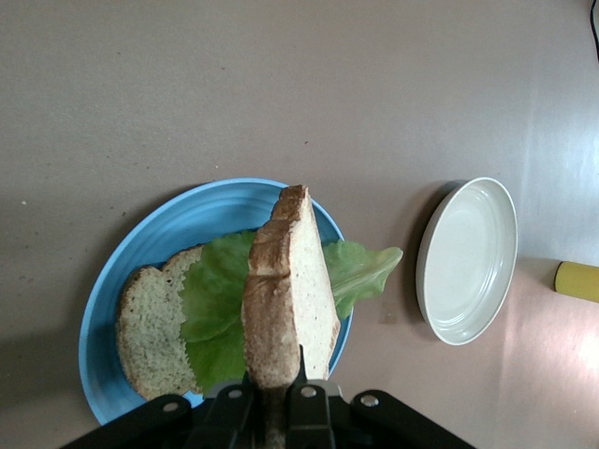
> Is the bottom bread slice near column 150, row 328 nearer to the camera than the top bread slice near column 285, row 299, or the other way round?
top bread slice
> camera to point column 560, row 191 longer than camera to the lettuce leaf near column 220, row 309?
yes
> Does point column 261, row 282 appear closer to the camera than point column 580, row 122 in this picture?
yes
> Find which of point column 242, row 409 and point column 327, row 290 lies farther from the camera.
point column 327, row 290
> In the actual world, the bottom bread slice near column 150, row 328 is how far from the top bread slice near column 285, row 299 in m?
0.138
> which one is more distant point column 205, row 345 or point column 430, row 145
point column 430, row 145
